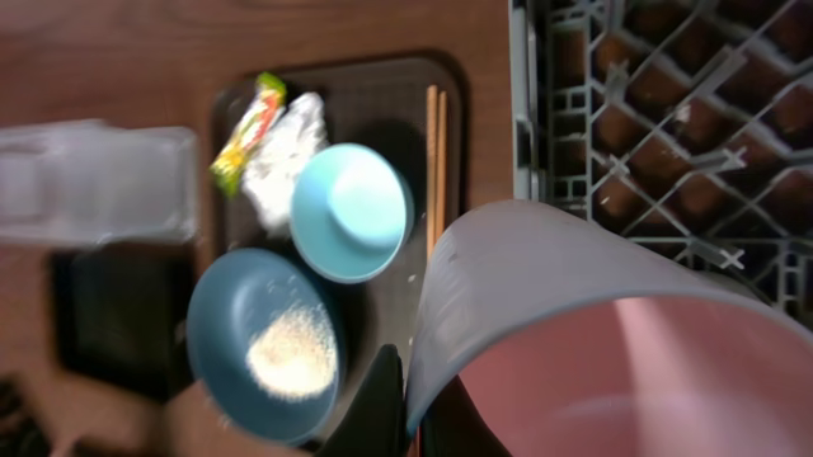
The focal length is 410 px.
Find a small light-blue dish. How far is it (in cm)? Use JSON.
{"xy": [351, 205], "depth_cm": 41.2}
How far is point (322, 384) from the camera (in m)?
0.44
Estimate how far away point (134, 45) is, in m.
0.54
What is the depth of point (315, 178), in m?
0.39
